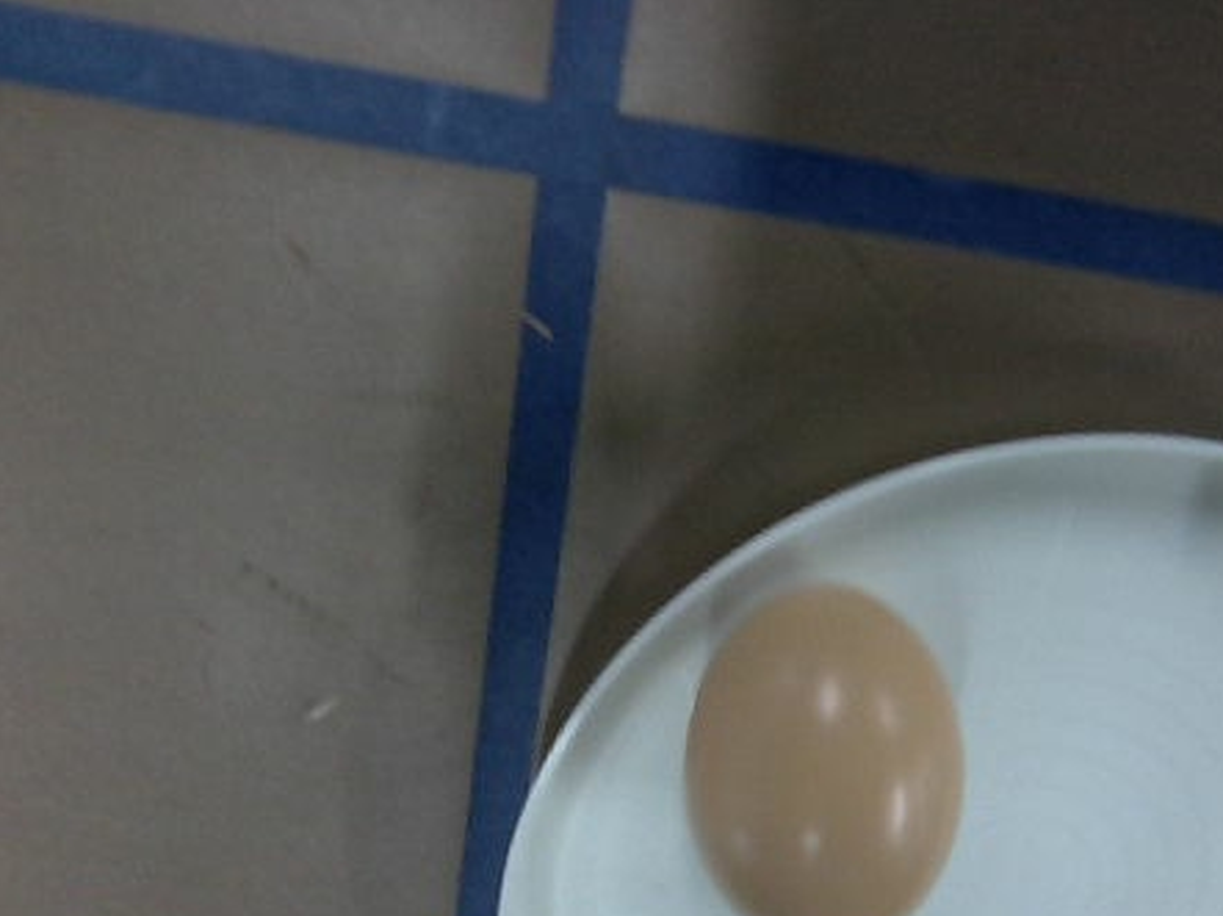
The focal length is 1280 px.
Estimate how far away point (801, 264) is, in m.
0.19
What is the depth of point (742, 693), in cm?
20.9
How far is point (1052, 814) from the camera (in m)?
0.23
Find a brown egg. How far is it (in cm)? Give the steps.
Location: (825, 751)
Endpoints: (687, 767), (961, 767)
Size in the image = 961 − 687 = 274 px
Real size ≈ 4.8 cm
Distance from the camera = focal length × real size / size in the image = 1280 × 4.8 / 274 = 22.4 cm
